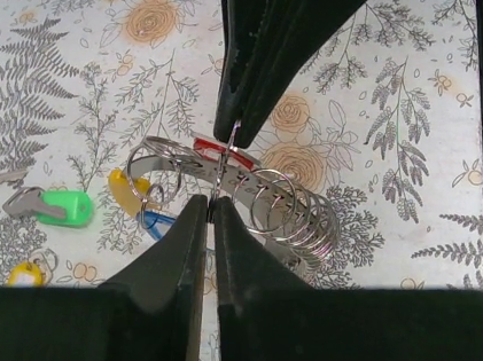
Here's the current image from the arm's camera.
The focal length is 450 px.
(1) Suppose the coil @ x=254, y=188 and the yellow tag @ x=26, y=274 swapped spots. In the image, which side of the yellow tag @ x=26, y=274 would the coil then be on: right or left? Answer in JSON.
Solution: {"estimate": "left"}
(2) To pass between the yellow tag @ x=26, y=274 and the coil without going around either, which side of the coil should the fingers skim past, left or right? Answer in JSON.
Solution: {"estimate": "left"}
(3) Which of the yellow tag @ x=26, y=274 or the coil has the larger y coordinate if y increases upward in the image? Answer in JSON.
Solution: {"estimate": "the coil"}
